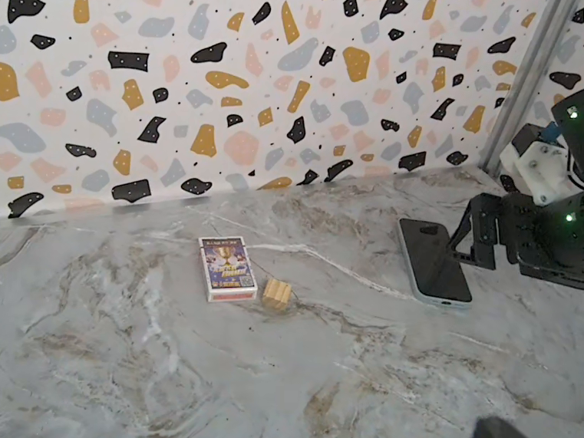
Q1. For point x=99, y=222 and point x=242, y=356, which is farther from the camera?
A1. Point x=99, y=222

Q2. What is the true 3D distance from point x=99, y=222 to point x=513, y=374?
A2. 53.3 centimetres

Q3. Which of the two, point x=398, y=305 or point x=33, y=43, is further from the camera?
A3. Point x=398, y=305

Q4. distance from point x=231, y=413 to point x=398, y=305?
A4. 26.2 centimetres

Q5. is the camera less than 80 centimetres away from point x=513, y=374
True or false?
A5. True

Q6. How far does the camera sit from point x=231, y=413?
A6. 52.7 centimetres

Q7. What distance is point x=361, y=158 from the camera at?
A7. 90.4 centimetres

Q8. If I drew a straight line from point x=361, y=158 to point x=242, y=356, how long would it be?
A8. 43.8 centimetres

